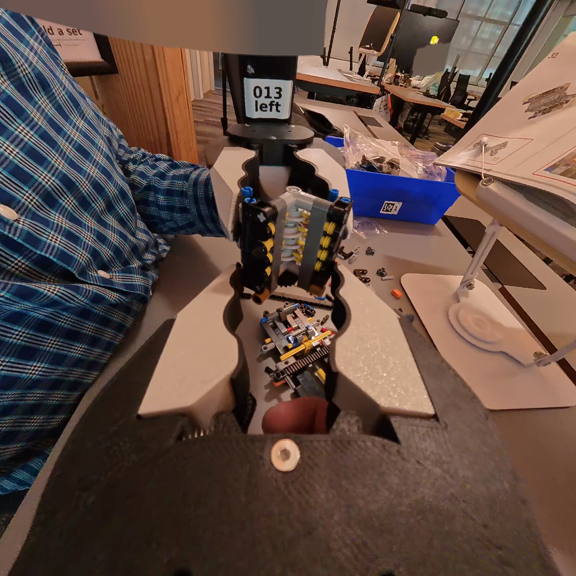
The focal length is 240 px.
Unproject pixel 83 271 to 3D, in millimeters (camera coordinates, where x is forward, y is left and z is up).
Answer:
(202, 171, 13)

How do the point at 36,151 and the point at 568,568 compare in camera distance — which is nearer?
the point at 36,151

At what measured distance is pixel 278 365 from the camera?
0.844 ft

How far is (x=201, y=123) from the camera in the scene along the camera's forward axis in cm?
324.5

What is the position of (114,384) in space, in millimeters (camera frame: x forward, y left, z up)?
(67, 48, -27)

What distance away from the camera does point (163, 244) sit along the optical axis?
1.286 feet

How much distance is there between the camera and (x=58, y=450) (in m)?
0.20

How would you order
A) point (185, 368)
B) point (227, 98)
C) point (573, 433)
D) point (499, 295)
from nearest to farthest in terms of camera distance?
point (185, 368)
point (573, 433)
point (499, 295)
point (227, 98)

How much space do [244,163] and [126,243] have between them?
175 millimetres

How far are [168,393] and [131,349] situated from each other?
0.26m

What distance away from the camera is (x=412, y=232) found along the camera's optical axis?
545 mm

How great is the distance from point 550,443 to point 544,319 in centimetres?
23.0

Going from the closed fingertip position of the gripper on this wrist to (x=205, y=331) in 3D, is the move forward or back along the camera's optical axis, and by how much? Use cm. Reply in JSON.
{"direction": "back", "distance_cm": 6.8}

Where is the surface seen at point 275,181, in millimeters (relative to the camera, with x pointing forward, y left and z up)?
(206, 11, 91)

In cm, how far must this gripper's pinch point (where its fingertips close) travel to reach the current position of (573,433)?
38.8

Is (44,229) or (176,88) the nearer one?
(44,229)

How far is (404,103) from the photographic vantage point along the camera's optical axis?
3.94 meters

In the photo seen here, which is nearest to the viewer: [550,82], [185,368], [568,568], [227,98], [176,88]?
[185,368]

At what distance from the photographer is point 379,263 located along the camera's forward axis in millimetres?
446

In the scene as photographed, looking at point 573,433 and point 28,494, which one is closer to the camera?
point 28,494

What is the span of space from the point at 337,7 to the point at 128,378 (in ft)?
20.17

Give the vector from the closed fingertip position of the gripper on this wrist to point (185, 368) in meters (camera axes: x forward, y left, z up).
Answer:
(-0.081, 0.031, -0.039)

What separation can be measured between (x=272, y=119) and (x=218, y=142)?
0.217ft

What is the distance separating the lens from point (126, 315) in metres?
0.26

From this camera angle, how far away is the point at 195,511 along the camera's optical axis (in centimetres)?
4.2

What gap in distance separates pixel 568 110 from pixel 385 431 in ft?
1.38

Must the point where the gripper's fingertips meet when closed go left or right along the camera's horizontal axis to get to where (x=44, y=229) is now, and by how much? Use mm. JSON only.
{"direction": "left", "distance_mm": 176}
